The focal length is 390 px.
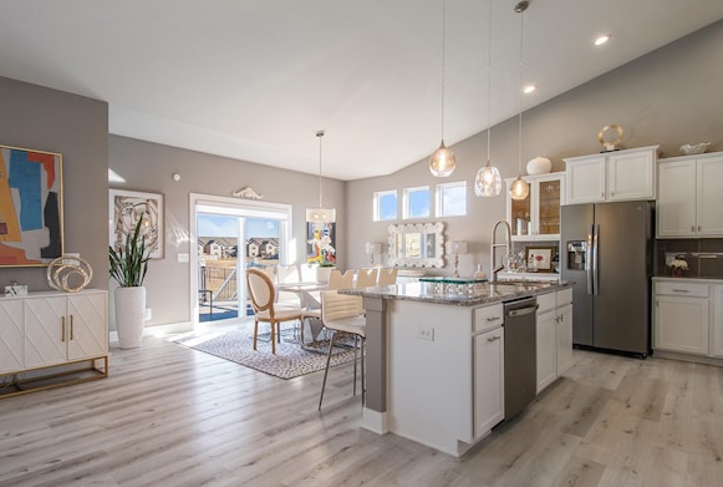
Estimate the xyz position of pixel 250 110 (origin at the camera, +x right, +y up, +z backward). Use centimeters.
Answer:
(-134, 161, -476)

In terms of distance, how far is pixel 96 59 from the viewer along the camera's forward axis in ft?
11.5

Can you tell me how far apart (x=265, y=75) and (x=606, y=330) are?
4.78m

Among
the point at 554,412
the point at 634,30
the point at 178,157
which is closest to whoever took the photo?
the point at 554,412

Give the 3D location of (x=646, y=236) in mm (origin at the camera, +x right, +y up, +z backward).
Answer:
(3183, 80, -4356)

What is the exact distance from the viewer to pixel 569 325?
3.67 m

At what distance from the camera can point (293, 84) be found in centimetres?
433

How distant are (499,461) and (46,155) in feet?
15.2

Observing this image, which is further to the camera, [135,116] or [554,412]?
[135,116]

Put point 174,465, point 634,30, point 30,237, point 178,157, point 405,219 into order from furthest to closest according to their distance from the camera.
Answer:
point 405,219
point 178,157
point 634,30
point 30,237
point 174,465

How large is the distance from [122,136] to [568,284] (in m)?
5.73

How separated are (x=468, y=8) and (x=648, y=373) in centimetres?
396

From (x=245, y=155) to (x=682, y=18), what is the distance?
19.4ft

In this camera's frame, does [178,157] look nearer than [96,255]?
No

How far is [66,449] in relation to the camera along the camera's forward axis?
238cm

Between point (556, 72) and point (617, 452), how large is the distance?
4.47m

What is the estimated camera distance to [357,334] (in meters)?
2.90

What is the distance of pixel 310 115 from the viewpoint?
5103 millimetres

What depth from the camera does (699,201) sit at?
4.32 m

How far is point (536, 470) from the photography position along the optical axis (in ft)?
6.95

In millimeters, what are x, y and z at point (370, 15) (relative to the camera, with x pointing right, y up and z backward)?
(77, 2010, -3496)

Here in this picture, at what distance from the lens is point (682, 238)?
4622mm

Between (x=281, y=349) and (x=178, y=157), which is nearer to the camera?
(x=281, y=349)
